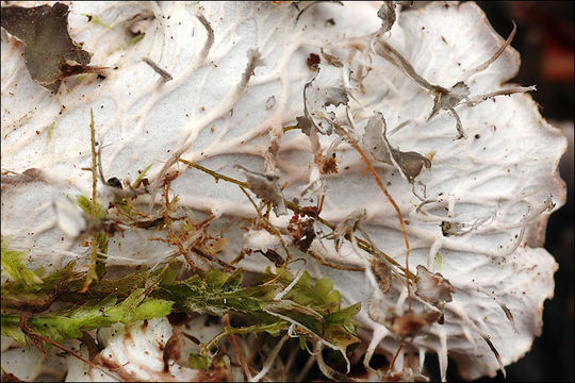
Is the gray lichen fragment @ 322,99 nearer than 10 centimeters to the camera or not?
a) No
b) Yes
b
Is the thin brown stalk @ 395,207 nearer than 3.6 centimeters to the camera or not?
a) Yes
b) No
b
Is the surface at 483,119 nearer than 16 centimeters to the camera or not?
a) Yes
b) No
a
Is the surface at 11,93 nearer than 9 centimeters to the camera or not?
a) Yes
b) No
a
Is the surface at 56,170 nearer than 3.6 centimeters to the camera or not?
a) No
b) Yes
a
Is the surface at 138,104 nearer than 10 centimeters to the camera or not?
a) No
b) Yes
b
